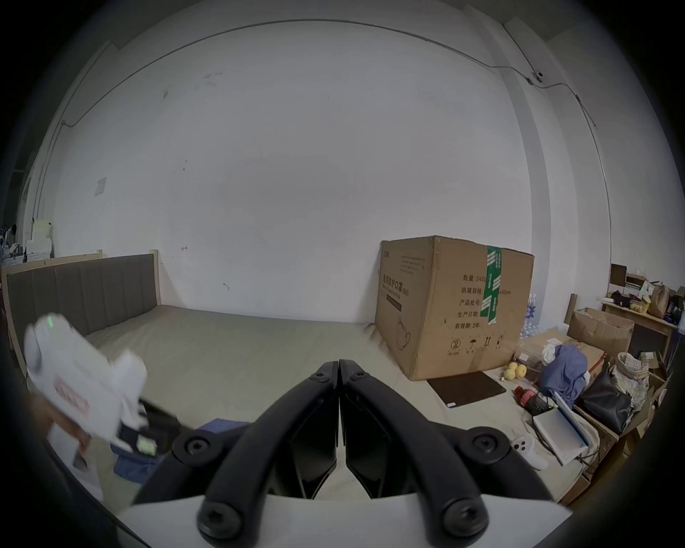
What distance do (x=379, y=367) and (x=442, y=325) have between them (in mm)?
287

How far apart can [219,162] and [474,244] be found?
143.4 cm

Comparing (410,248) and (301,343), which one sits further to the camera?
(301,343)

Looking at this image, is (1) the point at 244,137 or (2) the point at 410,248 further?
(1) the point at 244,137

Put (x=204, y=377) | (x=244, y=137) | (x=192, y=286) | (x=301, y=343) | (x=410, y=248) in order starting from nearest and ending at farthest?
(x=204, y=377) → (x=410, y=248) → (x=301, y=343) → (x=244, y=137) → (x=192, y=286)

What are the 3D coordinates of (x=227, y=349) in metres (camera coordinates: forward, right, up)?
(0.704, -0.469, -0.303)

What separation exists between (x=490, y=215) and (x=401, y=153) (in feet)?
2.559

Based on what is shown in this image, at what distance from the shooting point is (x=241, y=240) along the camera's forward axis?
1093 millimetres

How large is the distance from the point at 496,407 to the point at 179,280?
1749mm

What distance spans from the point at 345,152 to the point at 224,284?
1.085 metres

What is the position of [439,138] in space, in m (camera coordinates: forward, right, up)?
(1.083, 0.664, 0.929)

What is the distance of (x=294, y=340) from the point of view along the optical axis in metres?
0.880

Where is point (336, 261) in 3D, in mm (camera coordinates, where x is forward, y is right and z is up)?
(1156, -33, 76)

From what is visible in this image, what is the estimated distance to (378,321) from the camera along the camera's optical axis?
113.0 cm

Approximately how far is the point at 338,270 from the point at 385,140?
866mm

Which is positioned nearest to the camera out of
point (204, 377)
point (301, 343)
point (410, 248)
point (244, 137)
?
point (204, 377)

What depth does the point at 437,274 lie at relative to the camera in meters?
0.575

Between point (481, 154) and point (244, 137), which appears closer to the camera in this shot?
point (244, 137)

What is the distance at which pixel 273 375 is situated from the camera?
59.5cm

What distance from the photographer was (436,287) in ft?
1.905

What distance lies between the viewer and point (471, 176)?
113.0 cm

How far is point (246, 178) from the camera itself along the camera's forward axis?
1.044 meters

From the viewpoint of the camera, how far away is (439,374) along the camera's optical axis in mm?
626
